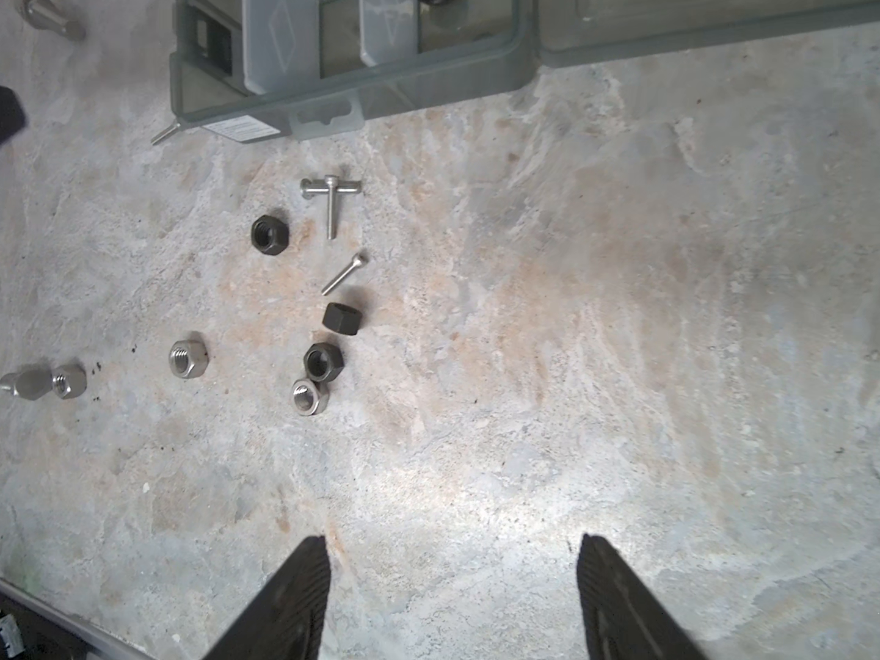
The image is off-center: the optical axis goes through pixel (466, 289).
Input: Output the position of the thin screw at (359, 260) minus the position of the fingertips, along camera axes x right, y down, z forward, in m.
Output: (-0.054, -0.085, 0.149)
